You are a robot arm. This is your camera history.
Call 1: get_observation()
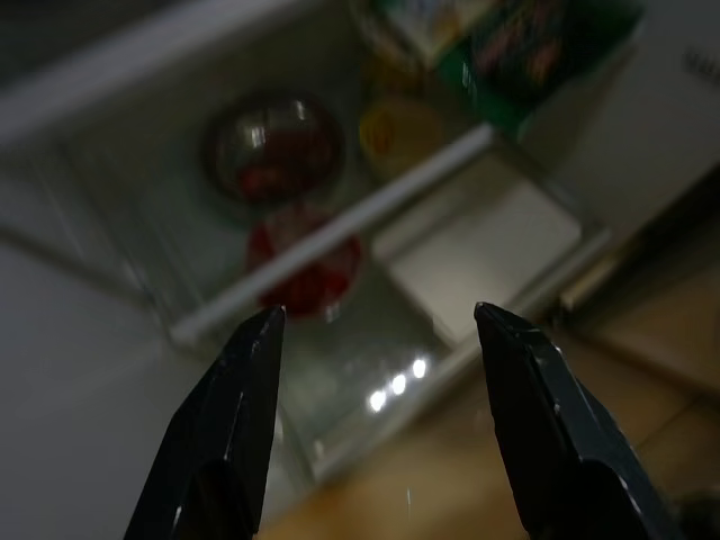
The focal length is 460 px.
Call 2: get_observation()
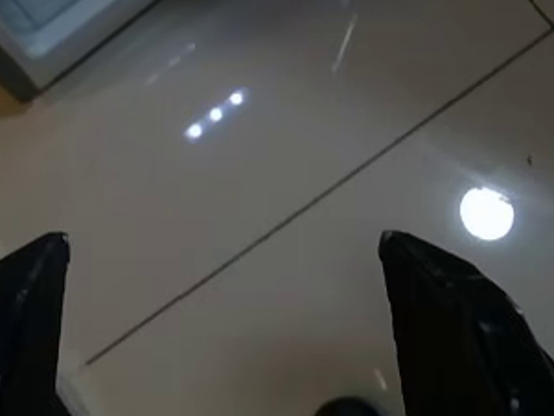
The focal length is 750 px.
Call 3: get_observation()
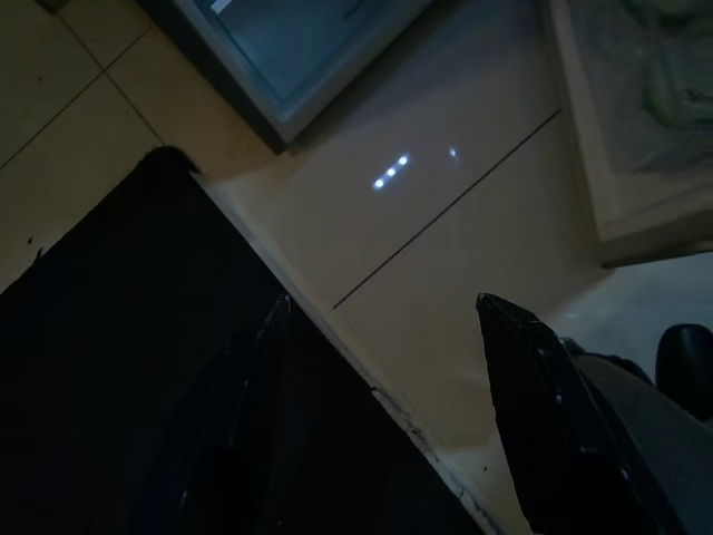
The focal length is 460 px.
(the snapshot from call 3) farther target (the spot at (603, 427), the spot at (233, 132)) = The spot at (233, 132)
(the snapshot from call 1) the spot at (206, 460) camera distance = 6.6 cm
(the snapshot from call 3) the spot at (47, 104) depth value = 83.2 cm
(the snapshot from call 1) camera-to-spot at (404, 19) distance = 35.6 cm
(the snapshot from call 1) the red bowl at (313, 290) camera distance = 49.3 cm
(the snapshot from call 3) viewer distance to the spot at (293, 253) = 72.6 cm
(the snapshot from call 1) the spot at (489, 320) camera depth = 10.4 cm
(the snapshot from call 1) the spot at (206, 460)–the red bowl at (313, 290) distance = 42.8 cm
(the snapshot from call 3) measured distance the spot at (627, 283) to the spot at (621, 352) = 10.0 cm
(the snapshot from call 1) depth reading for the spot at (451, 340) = 47.8 cm
